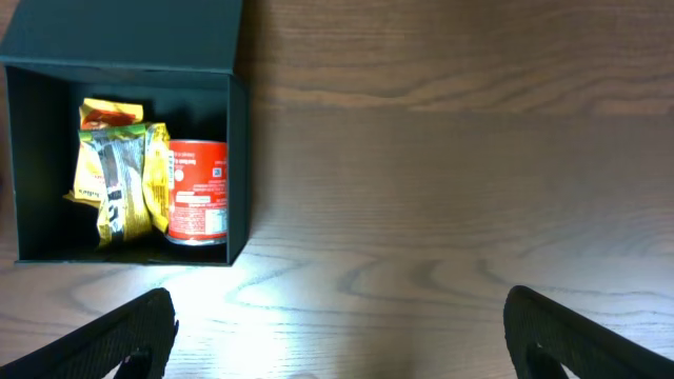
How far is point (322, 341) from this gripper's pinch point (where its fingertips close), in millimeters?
368

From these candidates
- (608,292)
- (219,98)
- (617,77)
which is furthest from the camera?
(608,292)

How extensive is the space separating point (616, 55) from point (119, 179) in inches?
22.58

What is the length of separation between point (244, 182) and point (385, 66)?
0.208 m

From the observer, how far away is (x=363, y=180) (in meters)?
0.405

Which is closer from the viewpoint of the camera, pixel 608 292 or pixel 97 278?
pixel 97 278

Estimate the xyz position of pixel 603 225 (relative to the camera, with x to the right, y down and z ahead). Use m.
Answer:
(0.343, 0.048, 0.430)

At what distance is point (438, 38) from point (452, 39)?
16 mm

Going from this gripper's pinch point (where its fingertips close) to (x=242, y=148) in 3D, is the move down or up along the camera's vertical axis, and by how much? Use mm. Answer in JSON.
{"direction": "up", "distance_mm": 78}

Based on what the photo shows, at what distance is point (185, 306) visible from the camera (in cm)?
41.2

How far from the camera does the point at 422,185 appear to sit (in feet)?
1.345

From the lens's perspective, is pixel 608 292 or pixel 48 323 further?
pixel 608 292

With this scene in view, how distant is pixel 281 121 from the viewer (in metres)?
0.391

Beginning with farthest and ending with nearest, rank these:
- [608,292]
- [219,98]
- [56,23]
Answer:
[608,292], [219,98], [56,23]

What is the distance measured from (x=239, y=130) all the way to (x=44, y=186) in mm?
208

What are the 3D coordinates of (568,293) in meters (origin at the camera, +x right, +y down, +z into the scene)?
(0.303, 0.136, 0.438)

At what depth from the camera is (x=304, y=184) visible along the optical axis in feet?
1.318

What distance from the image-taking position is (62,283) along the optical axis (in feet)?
1.311

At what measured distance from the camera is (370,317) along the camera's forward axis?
1.400 feet

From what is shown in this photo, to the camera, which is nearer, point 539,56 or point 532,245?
point 539,56

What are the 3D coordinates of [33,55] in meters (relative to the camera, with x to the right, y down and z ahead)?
(-0.257, -0.114, 0.290)

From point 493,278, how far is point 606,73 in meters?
0.282

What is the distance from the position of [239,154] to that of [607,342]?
0.344 metres

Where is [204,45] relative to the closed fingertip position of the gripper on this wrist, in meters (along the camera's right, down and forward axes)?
(-0.116, -0.163, 0.211)

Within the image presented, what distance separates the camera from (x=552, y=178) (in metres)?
0.418

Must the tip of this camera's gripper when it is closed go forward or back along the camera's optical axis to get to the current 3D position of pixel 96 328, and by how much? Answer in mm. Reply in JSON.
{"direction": "back", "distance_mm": 26}

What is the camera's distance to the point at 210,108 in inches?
15.05
